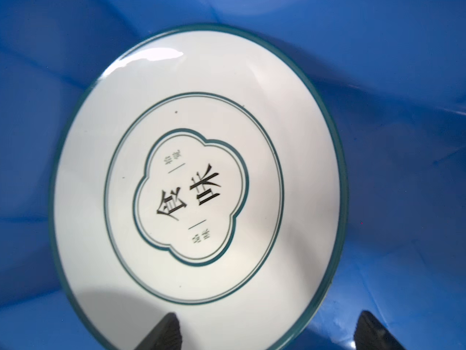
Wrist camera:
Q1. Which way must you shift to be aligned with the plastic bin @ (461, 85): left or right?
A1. Right.

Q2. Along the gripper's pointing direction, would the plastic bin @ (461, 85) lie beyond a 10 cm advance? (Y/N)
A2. N.

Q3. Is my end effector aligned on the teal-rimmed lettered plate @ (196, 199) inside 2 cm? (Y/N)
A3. N.

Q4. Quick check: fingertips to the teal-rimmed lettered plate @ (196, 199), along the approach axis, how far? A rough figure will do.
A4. Roughly 8 cm.

